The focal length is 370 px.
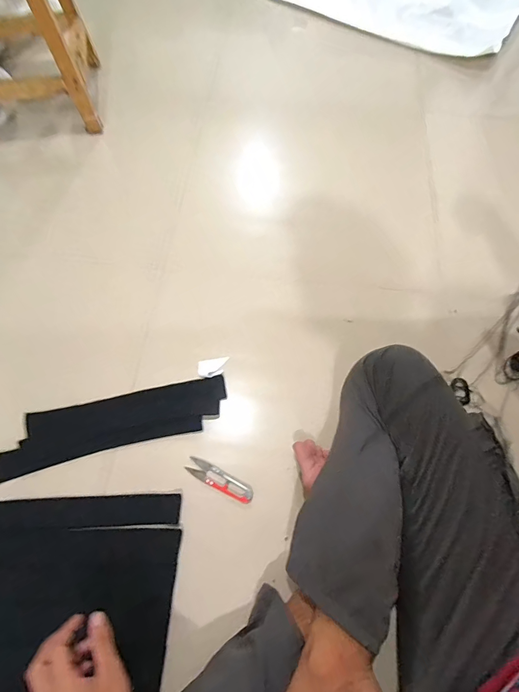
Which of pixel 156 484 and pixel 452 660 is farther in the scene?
pixel 156 484

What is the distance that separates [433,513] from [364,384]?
17.4cm

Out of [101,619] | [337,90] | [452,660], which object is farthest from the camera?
[337,90]

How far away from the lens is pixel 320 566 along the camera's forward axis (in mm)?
474

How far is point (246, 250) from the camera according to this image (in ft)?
2.86

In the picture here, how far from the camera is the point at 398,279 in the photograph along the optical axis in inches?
31.56

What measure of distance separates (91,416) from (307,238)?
0.59 m

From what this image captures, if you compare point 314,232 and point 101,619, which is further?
point 314,232

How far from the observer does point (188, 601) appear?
1.740ft

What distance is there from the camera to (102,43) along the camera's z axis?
111.3 centimetres

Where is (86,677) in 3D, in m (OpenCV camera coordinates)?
(-0.192, 0.366, 0.414)

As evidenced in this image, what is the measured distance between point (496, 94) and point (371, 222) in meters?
0.68

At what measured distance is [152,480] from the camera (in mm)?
615

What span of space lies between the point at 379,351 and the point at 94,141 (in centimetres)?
91.6

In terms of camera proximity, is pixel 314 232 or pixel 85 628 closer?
pixel 85 628

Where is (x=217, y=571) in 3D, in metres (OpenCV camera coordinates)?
(-0.061, 0.329, 0.548)

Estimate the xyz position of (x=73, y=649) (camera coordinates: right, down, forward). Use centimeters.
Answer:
(-21.6, 35.2, 43.6)

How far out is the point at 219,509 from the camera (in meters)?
0.59

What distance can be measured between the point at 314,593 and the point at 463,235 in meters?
0.76

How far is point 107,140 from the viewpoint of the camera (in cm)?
99.0

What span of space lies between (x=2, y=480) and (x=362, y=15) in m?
1.65

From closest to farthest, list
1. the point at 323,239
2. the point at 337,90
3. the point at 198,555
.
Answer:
the point at 198,555, the point at 323,239, the point at 337,90

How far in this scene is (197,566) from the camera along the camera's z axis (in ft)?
1.81
